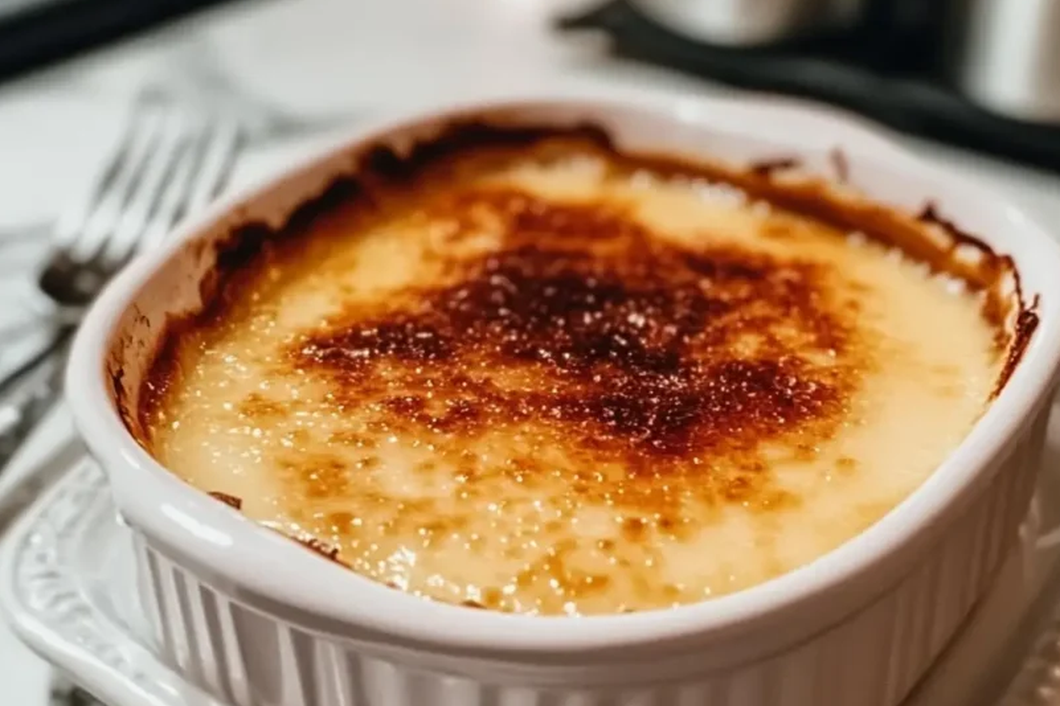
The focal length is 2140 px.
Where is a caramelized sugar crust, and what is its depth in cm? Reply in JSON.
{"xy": [561, 376], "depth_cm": 34.1}
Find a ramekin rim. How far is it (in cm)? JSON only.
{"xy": [514, 631], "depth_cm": 26.8}
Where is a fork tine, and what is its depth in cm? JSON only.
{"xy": [122, 189], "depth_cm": 42.5}
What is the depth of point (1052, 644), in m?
0.31
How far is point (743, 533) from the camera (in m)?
0.30
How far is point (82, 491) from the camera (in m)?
0.34
